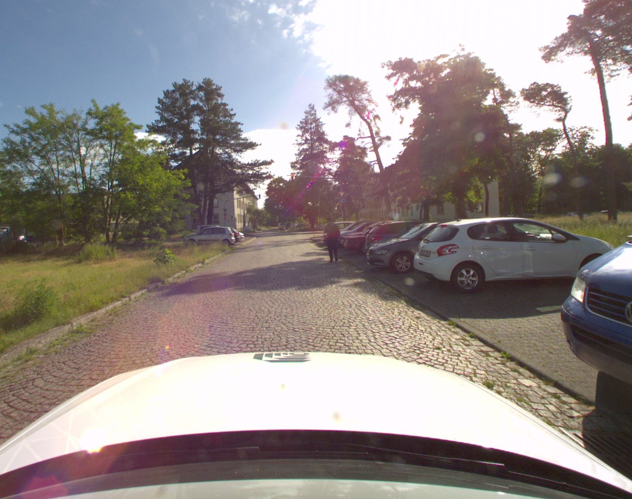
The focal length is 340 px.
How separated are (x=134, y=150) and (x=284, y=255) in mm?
12923

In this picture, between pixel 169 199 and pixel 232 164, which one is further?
pixel 232 164

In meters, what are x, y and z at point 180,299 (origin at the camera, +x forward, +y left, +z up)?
(7.15, 2.93, -1.07)

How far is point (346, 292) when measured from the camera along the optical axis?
7564mm

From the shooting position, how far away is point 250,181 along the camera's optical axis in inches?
1628

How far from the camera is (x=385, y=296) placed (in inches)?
293

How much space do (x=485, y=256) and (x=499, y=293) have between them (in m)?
0.75

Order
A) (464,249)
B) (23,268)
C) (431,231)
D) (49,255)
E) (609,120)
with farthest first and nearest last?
(609,120) → (49,255) → (23,268) → (431,231) → (464,249)

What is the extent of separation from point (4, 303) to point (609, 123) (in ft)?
120

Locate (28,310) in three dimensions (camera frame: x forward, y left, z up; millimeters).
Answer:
(4914, 4480, -941)

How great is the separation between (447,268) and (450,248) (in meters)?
0.42

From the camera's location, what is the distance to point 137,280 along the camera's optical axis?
8.65 metres

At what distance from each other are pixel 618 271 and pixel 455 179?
23192 millimetres

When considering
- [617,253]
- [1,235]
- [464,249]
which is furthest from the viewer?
[1,235]

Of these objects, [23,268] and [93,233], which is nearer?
[23,268]

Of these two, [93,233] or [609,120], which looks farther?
[609,120]

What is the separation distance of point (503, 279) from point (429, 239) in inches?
62.0

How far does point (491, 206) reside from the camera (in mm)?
77106

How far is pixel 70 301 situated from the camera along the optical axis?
611 cm

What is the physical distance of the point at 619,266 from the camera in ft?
10.1

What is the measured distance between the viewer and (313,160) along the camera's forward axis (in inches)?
2482

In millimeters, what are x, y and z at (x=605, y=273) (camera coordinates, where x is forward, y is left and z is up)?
(3120, -2328, -181)

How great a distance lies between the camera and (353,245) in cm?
1568
